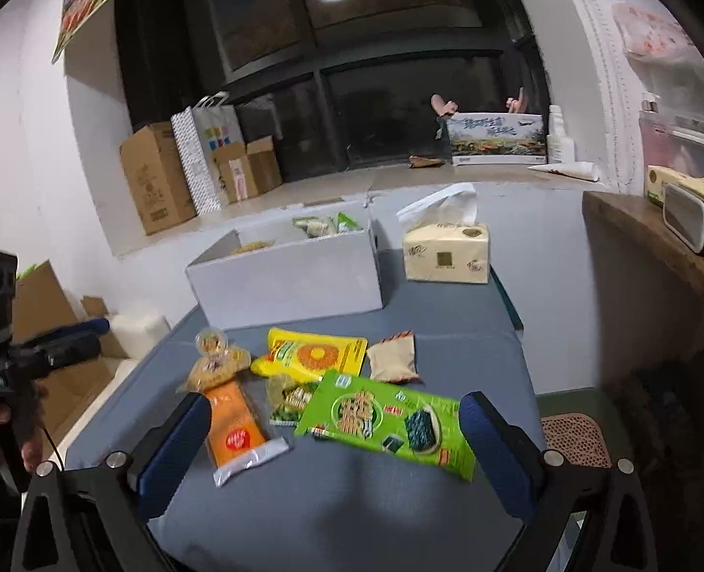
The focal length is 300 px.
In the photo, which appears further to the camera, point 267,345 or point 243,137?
point 243,137

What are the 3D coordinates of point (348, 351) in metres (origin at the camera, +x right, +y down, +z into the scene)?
(-0.004, 0.075, 0.337)

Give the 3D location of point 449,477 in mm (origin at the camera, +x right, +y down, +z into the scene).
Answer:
(78, 145, 188)

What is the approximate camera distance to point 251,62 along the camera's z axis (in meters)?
0.953

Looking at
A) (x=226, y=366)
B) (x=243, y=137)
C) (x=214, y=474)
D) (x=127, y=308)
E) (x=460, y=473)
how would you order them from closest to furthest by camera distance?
(x=460, y=473)
(x=214, y=474)
(x=226, y=366)
(x=127, y=308)
(x=243, y=137)

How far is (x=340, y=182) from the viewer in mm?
807

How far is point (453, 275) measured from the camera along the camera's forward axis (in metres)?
0.439

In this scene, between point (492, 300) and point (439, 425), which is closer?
point (439, 425)

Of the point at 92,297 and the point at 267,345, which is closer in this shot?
the point at 267,345

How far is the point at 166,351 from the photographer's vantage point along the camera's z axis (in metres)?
0.424

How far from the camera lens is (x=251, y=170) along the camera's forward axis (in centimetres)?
91.3

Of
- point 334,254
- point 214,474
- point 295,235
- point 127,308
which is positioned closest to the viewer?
point 214,474

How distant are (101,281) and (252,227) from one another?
859 mm

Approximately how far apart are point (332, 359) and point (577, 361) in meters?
0.739

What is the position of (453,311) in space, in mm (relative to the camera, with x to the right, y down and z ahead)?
(137, 32, 386)

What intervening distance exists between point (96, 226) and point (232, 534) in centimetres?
108.9

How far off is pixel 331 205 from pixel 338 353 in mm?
360

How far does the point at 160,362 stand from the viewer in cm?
39.9

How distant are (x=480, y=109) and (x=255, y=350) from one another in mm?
1067

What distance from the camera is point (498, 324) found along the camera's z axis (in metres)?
0.342

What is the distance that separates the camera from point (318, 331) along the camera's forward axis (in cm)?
40.2

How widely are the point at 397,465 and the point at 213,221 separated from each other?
73.6cm

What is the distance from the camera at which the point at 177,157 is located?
0.848 meters
